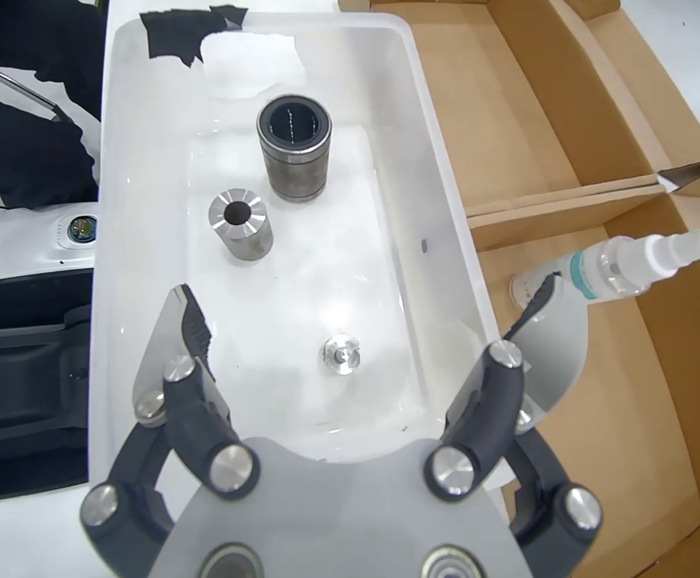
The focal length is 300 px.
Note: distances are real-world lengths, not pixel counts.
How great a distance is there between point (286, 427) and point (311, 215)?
169 mm

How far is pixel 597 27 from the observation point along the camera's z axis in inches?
14.41

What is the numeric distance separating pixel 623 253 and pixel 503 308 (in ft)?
0.34

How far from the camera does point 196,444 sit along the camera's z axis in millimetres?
69

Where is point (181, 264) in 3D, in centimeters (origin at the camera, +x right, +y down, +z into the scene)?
(-13.4, -2.0, 23.1)

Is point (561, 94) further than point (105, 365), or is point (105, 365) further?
point (561, 94)

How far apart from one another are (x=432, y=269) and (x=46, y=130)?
0.63 m

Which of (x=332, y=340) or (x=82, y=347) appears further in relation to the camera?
(x=82, y=347)

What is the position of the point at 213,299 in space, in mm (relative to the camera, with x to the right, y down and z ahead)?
(-108, 7, 232)

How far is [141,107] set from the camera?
0.613 ft

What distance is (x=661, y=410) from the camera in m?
0.25

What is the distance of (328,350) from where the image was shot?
0.23 m

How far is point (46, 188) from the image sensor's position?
0.44 m

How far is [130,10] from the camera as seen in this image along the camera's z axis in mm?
276

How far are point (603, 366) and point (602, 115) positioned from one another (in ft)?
0.79

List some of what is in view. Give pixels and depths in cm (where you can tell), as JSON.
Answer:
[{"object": "clear tray", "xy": [440, 154]}, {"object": "taller dark bearing sleeve", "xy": [295, 149], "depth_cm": 18.8}, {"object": "short metal cylinder", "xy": [240, 223], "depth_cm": 20.8}]

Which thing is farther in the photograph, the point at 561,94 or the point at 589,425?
the point at 561,94

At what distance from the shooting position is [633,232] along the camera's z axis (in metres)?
0.26
